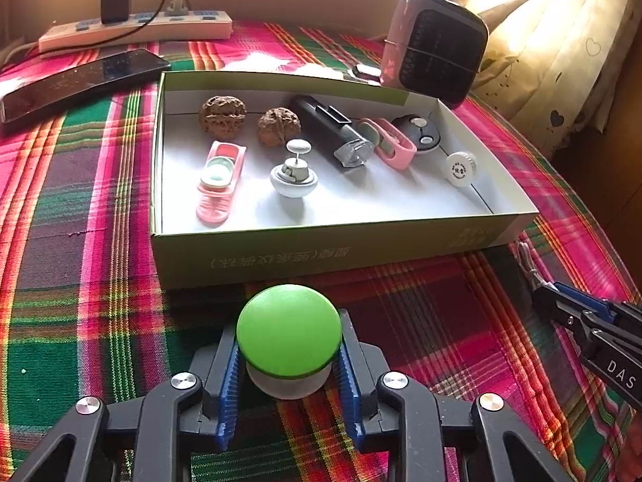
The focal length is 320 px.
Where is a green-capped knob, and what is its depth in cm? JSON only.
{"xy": [289, 334], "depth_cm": 9.7}
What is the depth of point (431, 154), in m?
0.251
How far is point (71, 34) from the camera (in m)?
0.267
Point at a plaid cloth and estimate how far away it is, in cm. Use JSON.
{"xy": [25, 247], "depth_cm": 12.4}
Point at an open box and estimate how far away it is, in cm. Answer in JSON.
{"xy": [339, 242], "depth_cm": 12.9}
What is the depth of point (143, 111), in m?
0.210
